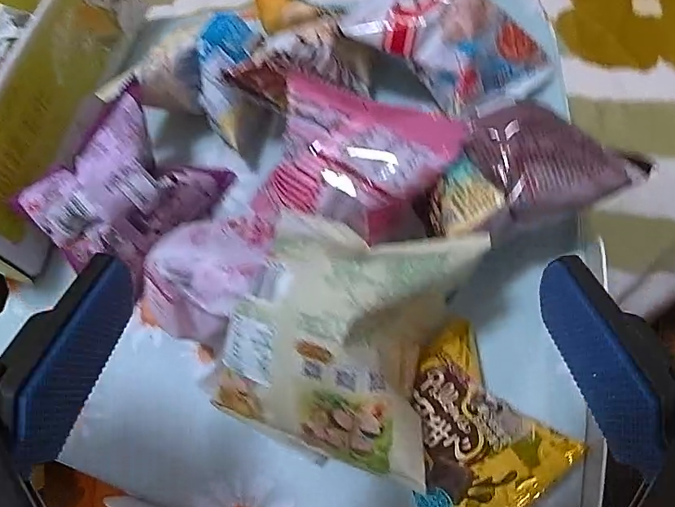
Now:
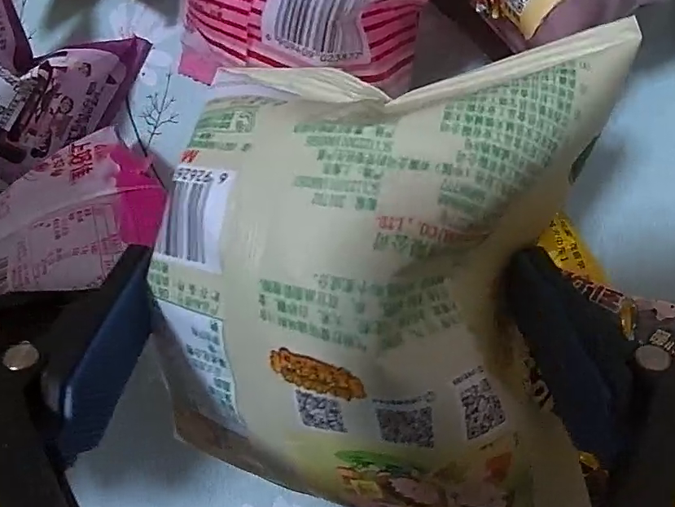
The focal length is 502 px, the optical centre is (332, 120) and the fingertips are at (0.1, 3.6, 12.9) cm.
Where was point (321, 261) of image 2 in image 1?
[327, 307]
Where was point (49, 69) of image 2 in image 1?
[175, 181]
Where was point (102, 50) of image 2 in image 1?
[207, 175]
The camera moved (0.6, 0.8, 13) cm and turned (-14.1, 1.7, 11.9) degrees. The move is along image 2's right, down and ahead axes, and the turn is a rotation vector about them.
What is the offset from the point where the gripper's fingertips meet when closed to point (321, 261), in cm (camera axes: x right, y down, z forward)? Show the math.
Match in image 1: (327, 307)
Lens distortion: too large to triangulate
Depth by eye ≈ 7.6 cm
Right of the camera = (x - centre x) * depth / focal length = (321 - 332) * 7.6 / 502 = -0.2 cm
Down from the camera = (y - centre y) * depth / focal length = (261 - 120) * 7.6 / 502 = 2.1 cm
From the fingertips = (right, down, depth) - fingertips = (-0.2, 2.1, 7.6) - (0.1, 3.6, 12.9) = (-0.3, -1.5, -5.3) cm
Between the fingers? no
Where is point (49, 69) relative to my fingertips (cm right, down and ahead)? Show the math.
Match in image 1: (175, 181)
Lens distortion: too large to triangulate
Depth by eye ≈ 17.9 cm
Right of the camera ≈ -11.5 cm
Down from the camera ≈ -2.1 cm
From the fingertips = (right, down, depth) - fingertips = (-11.5, -2.1, 17.9) - (0.1, 3.6, 12.9) = (-11.6, -5.7, 5.0) cm
Between the fingers? no
